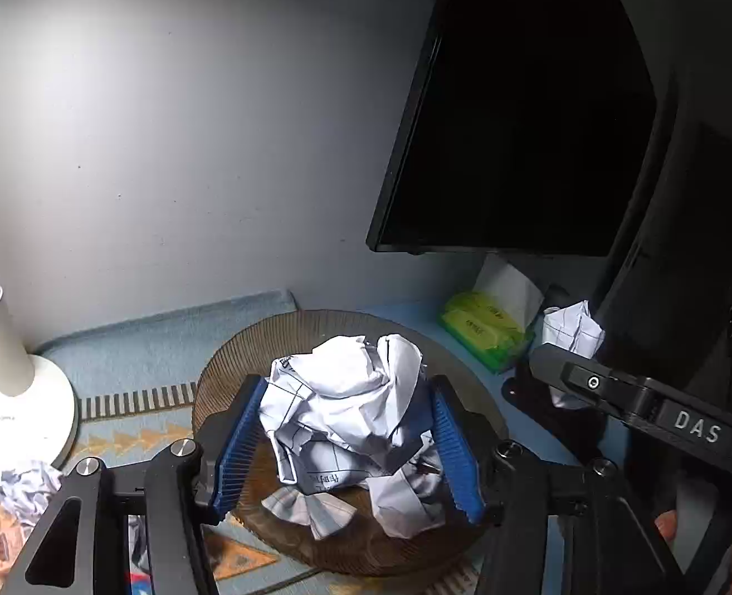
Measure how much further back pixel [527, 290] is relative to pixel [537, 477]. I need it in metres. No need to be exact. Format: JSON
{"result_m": 0.41}
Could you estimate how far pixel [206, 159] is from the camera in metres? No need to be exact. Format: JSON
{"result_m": 0.28}
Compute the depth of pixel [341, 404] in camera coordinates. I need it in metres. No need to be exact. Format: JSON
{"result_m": 0.10}
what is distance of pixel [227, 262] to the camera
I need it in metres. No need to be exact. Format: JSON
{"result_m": 0.36}
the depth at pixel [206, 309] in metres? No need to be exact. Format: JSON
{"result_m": 0.37}
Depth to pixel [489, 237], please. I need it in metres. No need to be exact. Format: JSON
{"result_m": 0.41}
